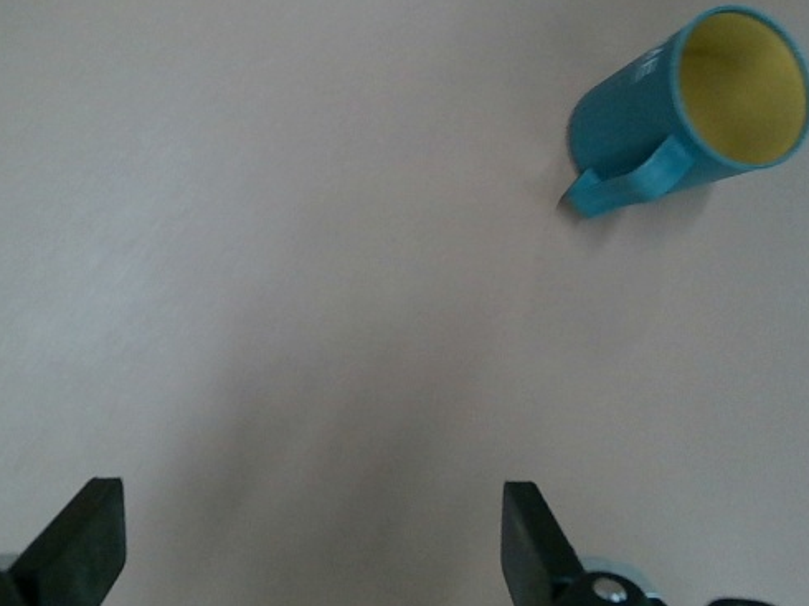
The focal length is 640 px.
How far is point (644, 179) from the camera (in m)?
0.300
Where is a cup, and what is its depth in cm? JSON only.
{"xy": [715, 104], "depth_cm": 33.4}
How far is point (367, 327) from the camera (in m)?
0.340
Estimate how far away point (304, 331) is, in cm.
33.2
